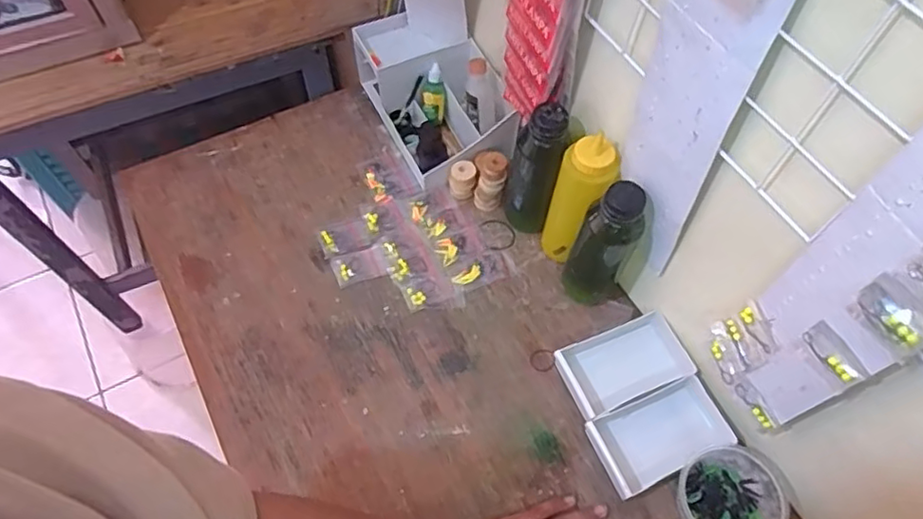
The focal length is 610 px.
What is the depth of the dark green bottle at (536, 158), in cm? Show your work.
Opposite edges: (556, 101), (517, 230)
Real span ≈ 15.9 cm
Span in the image = sqrt((556 - 517)^2 + (230 - 101)^2) = 135 px
Depth = focal length * real span / span in the image = 610 * 15.9 / 135 = 71.8 cm
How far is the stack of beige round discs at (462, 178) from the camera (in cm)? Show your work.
Opposite edges: (463, 160), (463, 201)
Real span ≈ 5.4 cm
Span in the image = 201 - 160 = 41 px
Depth = focal length * real span / span in the image = 610 * 5.4 / 41 = 80.3 cm
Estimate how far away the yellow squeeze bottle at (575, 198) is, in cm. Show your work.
Opposite edges: (612, 141), (541, 248)
Real span ≈ 14.7 cm
Span in the image = sqrt((612 - 541)^2 + (248 - 141)^2) = 128 px
Depth = focal length * real span / span in the image = 610 * 14.7 / 128 = 70.1 cm
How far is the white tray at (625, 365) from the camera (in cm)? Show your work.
Opposite edges: (567, 387), (678, 339)
Real span ≈ 13.8 cm
Span in the image = sqrt((678 - 567)^2 + (387 - 339)^2) = 121 px
Depth = focal length * real span / span in the image = 610 * 13.8 / 121 = 69.6 cm
